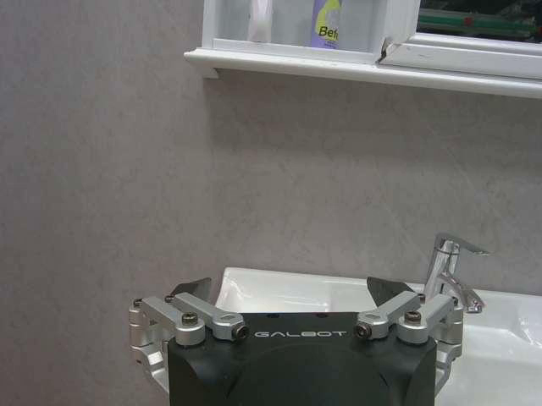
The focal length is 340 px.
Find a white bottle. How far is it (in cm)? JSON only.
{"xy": [260, 24], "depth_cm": 50.9}
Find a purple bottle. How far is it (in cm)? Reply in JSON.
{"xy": [326, 13], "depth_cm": 51.9}
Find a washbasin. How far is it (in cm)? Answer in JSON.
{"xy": [497, 372], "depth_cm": 56.1}
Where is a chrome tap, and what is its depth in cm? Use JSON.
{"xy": [443, 281], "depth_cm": 57.5}
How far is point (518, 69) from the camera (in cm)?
50.0
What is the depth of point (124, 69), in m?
0.618
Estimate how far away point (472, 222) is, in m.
0.654
